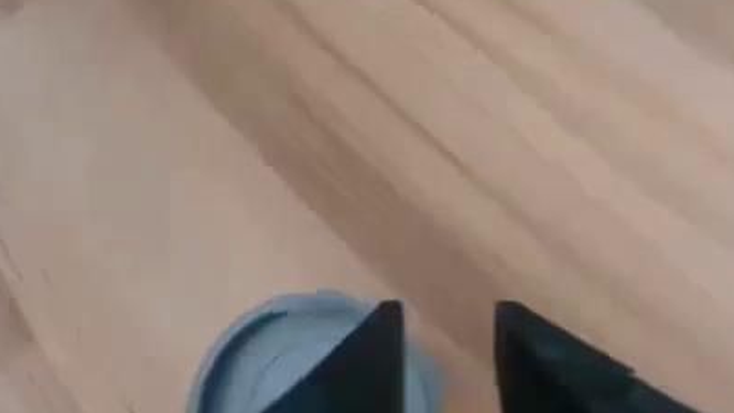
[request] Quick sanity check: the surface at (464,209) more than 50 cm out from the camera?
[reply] No
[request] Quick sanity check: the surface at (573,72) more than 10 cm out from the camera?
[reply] Yes
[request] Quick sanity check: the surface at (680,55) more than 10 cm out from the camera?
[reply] Yes
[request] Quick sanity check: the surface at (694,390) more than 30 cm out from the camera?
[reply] No
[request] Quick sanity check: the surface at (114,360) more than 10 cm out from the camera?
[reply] Yes
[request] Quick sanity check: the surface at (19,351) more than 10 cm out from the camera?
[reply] Yes
